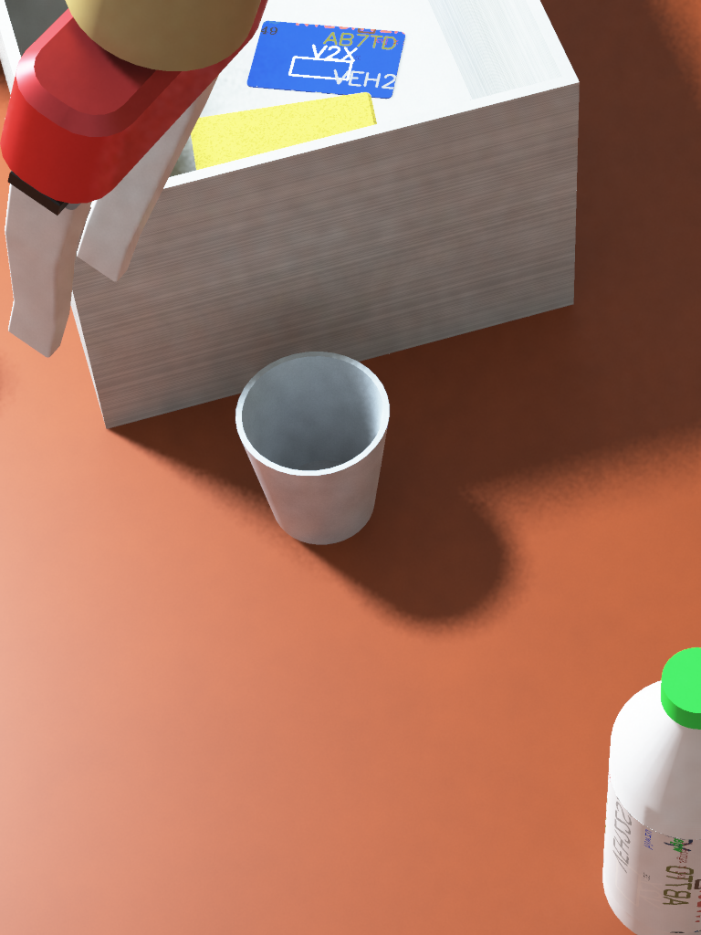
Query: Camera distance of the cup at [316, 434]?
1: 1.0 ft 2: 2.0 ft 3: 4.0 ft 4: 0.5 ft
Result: 3: 4.0 ft
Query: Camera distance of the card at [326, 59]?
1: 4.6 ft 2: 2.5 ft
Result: 1: 4.6 ft
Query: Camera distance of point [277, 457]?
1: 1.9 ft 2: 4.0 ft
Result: 2: 4.0 ft
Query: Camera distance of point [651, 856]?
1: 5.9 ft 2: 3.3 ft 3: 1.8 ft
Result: 2: 3.3 ft
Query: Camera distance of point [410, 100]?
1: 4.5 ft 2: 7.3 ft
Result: 1: 4.5 ft
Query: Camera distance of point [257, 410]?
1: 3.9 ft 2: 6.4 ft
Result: 1: 3.9 ft
